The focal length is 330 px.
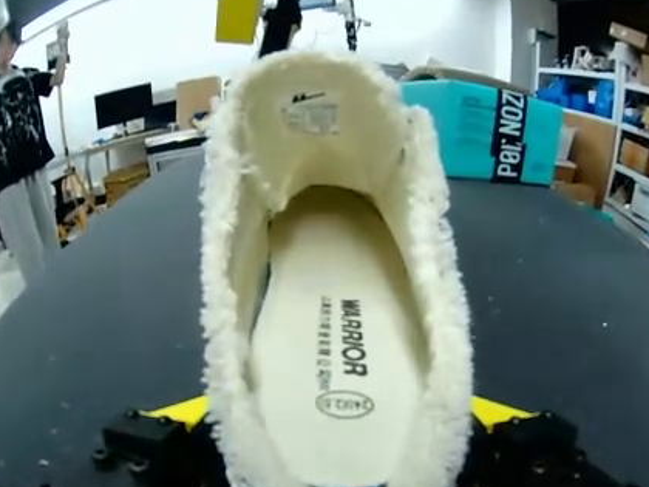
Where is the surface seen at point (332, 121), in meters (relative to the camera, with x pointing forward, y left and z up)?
(0.130, -0.003, 0.051)

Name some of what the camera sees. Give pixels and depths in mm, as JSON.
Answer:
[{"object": "insole", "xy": [331, 342], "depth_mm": 110}, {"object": "tongue", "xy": [312, 110], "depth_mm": 124}]

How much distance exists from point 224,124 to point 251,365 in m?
0.081

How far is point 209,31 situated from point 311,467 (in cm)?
354.2

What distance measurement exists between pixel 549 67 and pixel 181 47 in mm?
4054

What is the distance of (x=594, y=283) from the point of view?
18.8 centimetres

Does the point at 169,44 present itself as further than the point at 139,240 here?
Yes

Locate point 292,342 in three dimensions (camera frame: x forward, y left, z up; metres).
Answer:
(0.109, 0.011, -0.034)

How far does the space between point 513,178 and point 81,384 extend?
559 mm

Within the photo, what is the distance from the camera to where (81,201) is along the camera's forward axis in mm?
2037

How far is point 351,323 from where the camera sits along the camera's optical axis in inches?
4.71

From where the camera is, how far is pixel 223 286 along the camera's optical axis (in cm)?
8.9

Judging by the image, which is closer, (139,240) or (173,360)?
(173,360)

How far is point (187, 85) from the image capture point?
157.5 centimetres

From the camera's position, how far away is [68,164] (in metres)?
2.068

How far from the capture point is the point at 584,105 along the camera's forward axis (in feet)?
6.837

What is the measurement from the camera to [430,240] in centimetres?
9.6

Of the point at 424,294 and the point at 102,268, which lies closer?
the point at 424,294
